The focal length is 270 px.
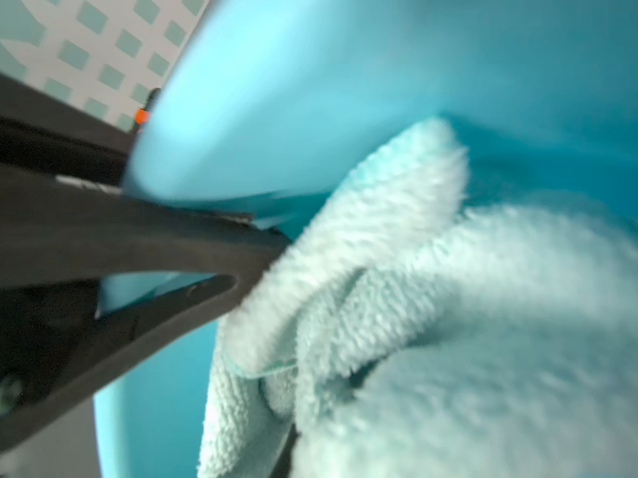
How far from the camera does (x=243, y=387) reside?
0.273 ft

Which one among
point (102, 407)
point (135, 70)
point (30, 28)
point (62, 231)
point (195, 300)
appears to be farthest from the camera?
point (135, 70)

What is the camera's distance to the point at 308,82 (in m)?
0.05

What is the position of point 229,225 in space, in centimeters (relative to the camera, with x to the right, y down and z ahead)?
(-2.3, -0.3, 7.1)

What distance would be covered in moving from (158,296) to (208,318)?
0.01 meters

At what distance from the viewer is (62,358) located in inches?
2.73

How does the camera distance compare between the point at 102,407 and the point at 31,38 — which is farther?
the point at 31,38

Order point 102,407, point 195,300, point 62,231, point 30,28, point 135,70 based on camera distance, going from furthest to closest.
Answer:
1. point 135,70
2. point 30,28
3. point 102,407
4. point 195,300
5. point 62,231

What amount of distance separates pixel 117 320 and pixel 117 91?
0.66m

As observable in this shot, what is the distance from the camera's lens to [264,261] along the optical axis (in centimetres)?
7.6

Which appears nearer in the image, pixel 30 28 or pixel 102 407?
pixel 102 407

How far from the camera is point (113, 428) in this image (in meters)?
0.10

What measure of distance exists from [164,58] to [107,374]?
0.66m

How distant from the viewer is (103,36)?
49.5cm

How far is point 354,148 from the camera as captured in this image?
0.193 ft

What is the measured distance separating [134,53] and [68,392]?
661 mm

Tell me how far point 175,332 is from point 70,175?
0.05m

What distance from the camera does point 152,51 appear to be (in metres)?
0.54

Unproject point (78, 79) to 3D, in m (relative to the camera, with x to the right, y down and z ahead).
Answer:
(-0.447, -0.277, 0.514)

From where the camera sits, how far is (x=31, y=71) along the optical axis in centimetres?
48.1

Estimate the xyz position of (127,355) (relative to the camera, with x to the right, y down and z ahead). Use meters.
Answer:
(-0.049, 0.028, 0.072)

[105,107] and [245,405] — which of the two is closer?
[245,405]

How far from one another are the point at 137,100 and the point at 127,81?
0.04 m
